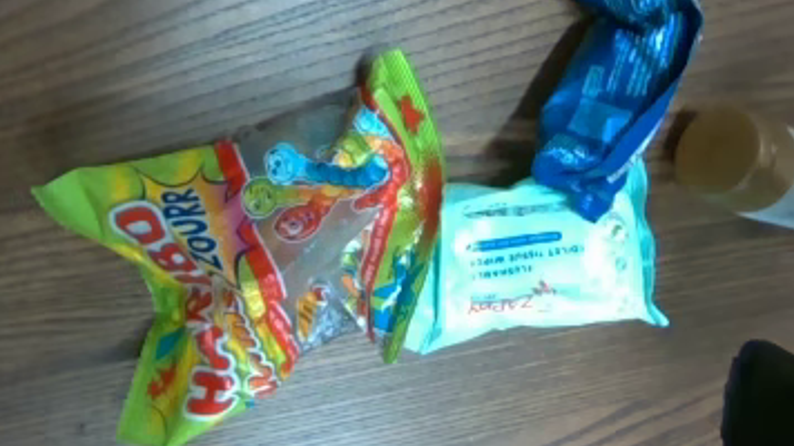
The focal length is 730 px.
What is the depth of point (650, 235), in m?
0.349
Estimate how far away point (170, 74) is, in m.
0.321
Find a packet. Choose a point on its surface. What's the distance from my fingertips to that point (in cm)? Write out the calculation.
Where the fingertips would meet: pixel (326, 381), depth ~ 9.5 cm
Packet: pixel (536, 268), depth ~ 33.1 cm
Forward = object depth - fingertip depth = 33.1 - 9.5 = 23.6 cm
Right of the fingertips ~ 9.4 cm
Down from the fingertips ~ 3.2 cm
Distance = sqrt(forward**2 + right**2 + down**2) = sqrt(23.6**2 + 9.4**2 + 3.2**2) = 25.6 cm
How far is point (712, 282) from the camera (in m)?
0.390
